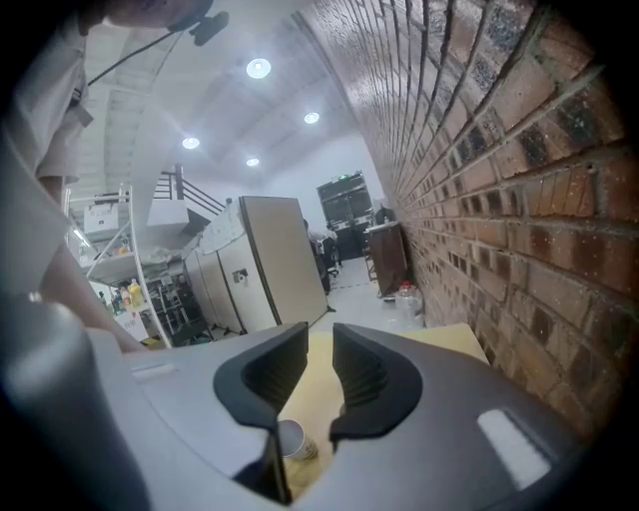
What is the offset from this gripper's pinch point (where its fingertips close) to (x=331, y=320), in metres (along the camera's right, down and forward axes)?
(0.183, 0.950, 1.854)

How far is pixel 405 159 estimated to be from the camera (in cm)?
70.6

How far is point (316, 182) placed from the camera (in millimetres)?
5422

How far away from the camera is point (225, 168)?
15.536 feet

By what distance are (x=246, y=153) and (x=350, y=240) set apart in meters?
5.26

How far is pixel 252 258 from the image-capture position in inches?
61.58

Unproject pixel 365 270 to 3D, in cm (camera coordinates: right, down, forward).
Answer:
(121.6, 58.3, 379.9)

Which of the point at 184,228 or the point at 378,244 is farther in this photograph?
the point at 184,228

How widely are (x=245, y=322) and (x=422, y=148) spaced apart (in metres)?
2.61

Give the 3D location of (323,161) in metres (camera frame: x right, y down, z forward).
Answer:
(0.178, -3.316, 5.229)

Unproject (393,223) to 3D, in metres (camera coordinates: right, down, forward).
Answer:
(0.940, -0.323, 1.768)

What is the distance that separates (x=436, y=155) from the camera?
0.34m

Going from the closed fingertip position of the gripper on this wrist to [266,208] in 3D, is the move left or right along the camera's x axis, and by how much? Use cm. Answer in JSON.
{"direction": "left", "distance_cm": 63.5}

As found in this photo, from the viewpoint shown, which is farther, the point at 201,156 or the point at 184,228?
the point at 201,156

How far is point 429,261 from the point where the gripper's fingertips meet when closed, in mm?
999

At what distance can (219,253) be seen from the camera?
1921 millimetres

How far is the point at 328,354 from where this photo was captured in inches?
18.06

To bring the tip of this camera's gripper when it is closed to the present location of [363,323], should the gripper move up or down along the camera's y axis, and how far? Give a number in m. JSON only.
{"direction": "down", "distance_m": 0.868}

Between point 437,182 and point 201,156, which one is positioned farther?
point 201,156

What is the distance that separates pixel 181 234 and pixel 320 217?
466.9 cm

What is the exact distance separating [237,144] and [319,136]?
3.06 m

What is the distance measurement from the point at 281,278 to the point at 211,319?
242.3cm

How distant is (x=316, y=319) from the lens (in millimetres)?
2029

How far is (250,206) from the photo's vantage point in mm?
1561

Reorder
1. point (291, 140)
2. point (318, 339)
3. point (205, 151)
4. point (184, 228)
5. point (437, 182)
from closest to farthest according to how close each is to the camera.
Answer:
point (437, 182)
point (318, 339)
point (184, 228)
point (205, 151)
point (291, 140)

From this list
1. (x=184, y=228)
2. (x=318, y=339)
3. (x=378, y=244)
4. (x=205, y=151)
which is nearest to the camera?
(x=318, y=339)

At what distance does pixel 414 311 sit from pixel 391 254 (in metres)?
0.72
